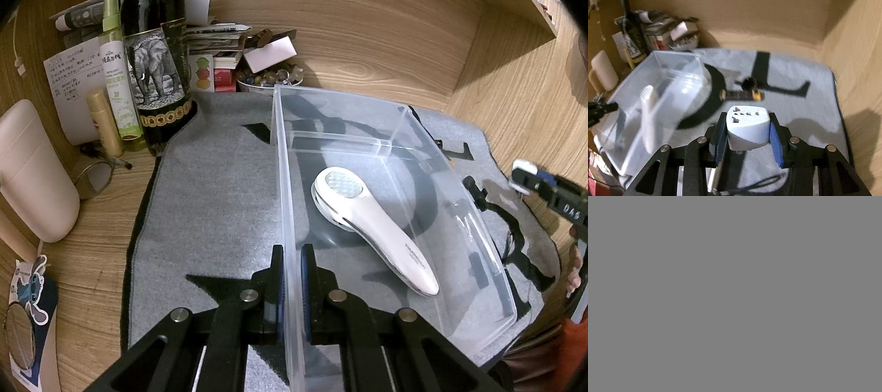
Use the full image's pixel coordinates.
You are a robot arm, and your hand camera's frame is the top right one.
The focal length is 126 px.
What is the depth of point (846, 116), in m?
0.190
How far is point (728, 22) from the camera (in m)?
0.373
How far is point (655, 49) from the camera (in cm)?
35.0
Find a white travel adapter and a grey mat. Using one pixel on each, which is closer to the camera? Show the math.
White travel adapter: at (748, 128), depth ≈ 9.6 cm
Grey mat: at (801, 98), depth ≈ 25.4 cm
Comparison: 9.6 < 25.4
Answer: white travel adapter
